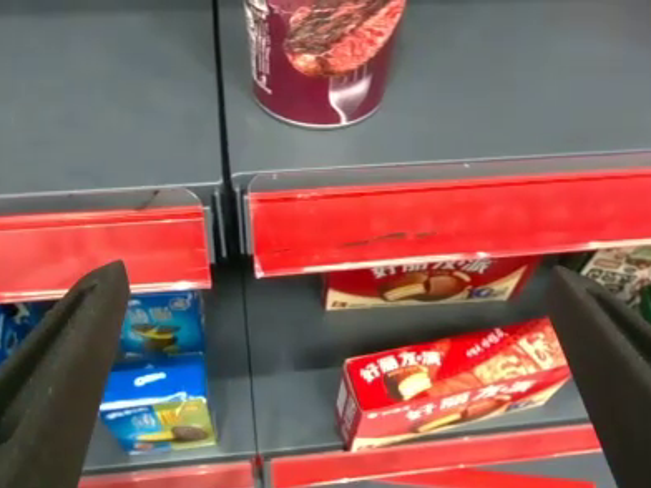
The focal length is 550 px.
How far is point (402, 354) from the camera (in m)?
0.530
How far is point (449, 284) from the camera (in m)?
0.654
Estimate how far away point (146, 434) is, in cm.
52.3
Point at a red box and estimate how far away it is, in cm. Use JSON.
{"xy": [427, 387], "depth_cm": 51.4}
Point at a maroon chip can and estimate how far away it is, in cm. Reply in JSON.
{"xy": [321, 40], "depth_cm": 22.7}
